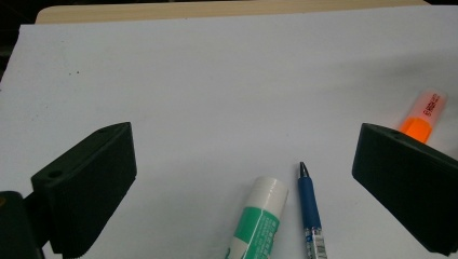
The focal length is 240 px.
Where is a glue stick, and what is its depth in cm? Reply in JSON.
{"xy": [252, 243], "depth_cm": 13.8}
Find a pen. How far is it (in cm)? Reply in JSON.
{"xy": [315, 248], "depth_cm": 15.3}
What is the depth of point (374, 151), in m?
0.086
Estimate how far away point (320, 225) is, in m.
0.165
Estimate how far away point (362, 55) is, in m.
0.331
